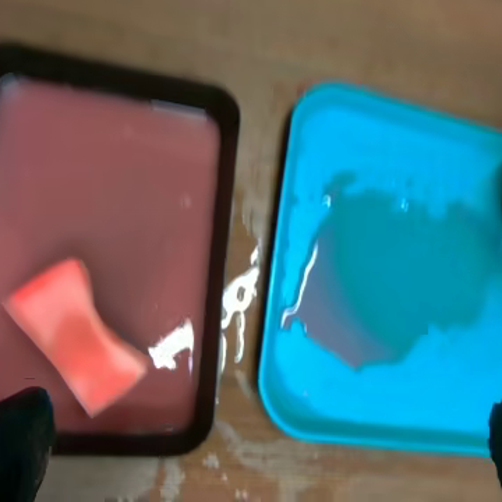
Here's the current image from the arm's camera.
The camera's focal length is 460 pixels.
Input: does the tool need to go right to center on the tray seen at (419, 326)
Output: Yes
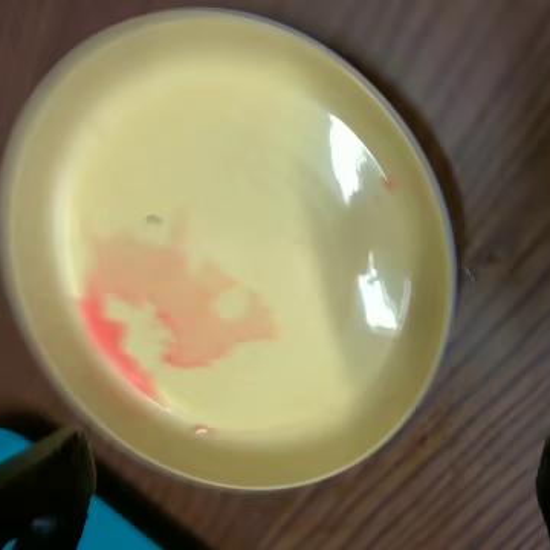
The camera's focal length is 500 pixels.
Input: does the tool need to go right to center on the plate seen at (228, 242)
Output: No
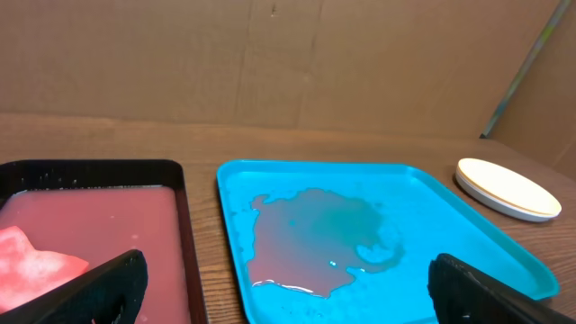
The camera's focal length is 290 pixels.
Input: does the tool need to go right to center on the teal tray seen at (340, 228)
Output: Yes
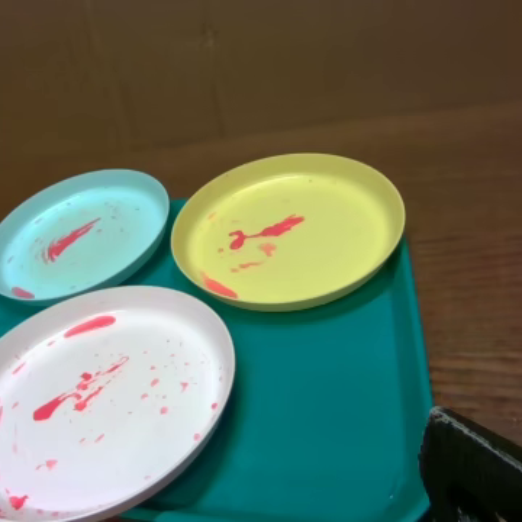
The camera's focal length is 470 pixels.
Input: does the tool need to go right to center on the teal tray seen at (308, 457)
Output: Yes
